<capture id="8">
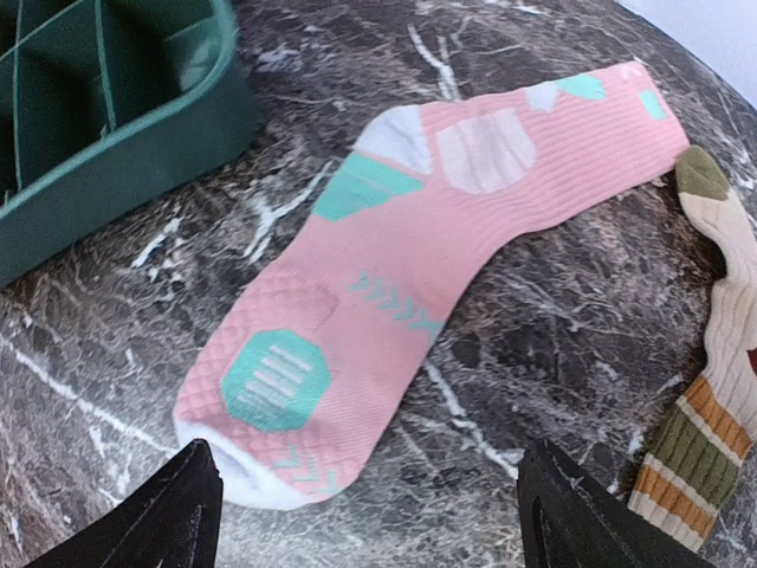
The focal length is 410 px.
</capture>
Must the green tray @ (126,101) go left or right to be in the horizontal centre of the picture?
Right

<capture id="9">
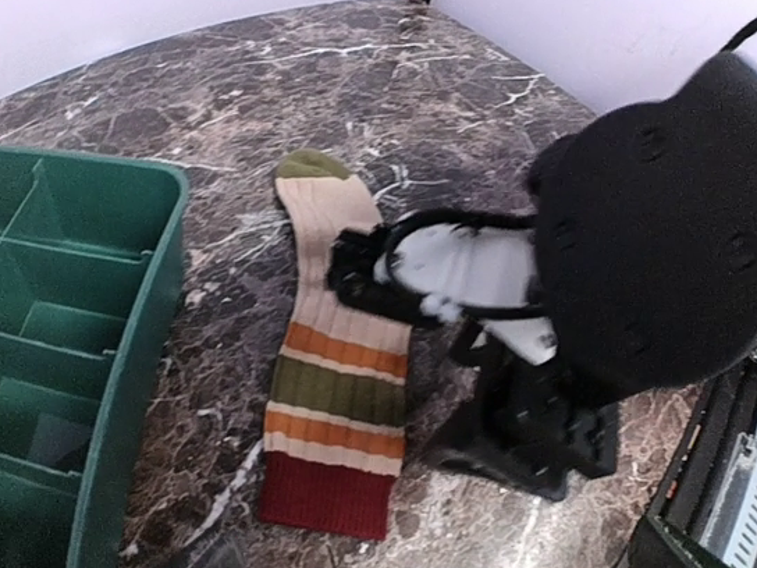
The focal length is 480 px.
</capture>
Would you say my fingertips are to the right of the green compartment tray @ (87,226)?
Yes

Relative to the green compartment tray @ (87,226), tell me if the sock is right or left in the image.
Right

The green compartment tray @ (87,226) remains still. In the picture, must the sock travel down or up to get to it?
Up

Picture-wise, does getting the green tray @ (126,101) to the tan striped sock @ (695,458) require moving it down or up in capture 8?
Down

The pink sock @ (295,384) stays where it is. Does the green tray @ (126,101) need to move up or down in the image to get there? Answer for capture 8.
Down

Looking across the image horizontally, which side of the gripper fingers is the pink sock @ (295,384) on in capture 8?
Left

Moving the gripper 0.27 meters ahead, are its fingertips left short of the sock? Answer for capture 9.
No

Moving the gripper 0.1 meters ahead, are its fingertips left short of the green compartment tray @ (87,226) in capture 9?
Yes

